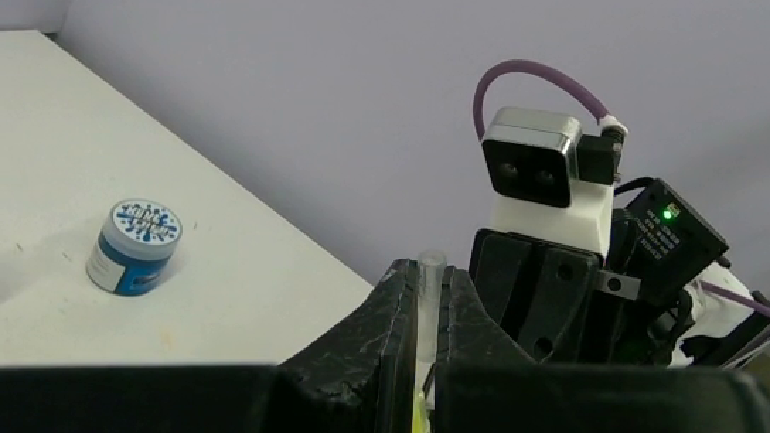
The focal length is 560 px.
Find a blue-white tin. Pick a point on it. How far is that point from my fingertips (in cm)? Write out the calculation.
Where the fingertips would meet: at (430, 279), depth ~ 14.9 cm
Blue-white tin: at (139, 232), depth ~ 49.9 cm
Ahead = object depth - fingertip depth = 49.9 - 14.9 = 35.0 cm
Right of the fingertips ~ -27.7 cm
Down from the fingertips ~ -0.3 cm
Distance = sqrt(ahead**2 + right**2 + down**2) = sqrt(35.0**2 + (-27.7)**2 + (-0.3)**2) = 44.6 cm
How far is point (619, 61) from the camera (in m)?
0.648
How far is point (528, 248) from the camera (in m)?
0.255
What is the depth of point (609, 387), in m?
0.034
